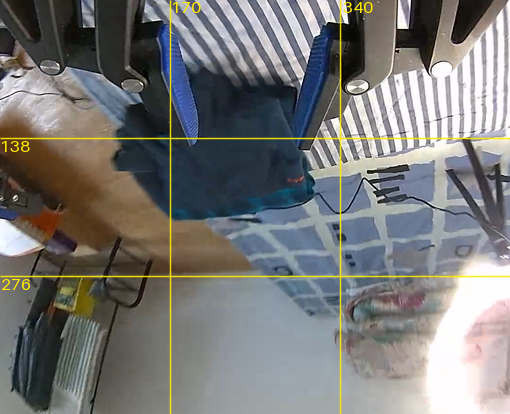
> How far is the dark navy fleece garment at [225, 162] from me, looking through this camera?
That's 0.448 m.
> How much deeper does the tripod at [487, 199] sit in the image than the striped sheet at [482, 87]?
Approximately 0.054 m.
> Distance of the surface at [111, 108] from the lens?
Maybe 0.468 m.
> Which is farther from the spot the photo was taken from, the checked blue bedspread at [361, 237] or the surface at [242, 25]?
That's the checked blue bedspread at [361, 237].
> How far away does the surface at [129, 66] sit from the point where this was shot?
The depth is 0.067 m.
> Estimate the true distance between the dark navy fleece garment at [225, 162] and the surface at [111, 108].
0.248 m
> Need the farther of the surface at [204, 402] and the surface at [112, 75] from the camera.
That would be the surface at [204, 402].
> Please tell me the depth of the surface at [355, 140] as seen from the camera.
Estimated at 0.474 m.
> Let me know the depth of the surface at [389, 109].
The camera is 0.409 m from the surface at [389, 109].
